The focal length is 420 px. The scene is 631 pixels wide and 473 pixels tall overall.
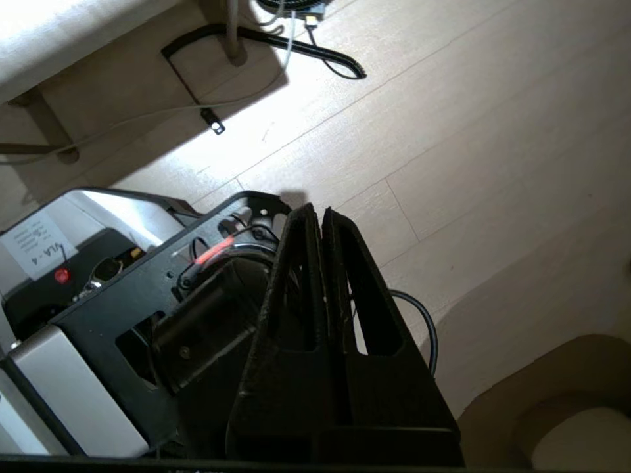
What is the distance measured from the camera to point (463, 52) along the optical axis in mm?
1032

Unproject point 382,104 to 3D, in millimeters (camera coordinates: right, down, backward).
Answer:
(158, -315, -1029)

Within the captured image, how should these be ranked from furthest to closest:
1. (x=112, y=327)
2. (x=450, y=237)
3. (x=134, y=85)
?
(x=450, y=237), (x=134, y=85), (x=112, y=327)

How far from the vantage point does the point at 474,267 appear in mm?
1165

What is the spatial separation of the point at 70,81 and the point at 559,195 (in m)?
1.241

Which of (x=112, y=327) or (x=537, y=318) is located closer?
(x=112, y=327)

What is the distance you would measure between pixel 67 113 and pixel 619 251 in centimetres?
146.5

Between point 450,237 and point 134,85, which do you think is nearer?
point 134,85

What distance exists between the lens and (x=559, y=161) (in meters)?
1.136

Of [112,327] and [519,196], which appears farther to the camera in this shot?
[519,196]

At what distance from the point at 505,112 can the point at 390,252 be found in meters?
0.445

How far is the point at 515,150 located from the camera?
110.9cm

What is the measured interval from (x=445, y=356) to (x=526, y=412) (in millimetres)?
333

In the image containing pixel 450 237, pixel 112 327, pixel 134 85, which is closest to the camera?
pixel 112 327

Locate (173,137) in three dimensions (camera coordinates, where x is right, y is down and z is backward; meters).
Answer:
(-0.332, -0.231, -0.969)

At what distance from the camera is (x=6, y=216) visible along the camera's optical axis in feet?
3.120

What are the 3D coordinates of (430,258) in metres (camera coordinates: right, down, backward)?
(0.301, 0.058, -1.139)

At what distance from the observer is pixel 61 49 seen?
28.9 centimetres

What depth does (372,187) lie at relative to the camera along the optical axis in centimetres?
107.1

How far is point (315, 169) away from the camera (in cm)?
103.7

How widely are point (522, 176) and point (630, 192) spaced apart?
12.38 inches

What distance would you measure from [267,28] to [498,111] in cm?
59.4

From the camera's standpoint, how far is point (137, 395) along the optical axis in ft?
1.266
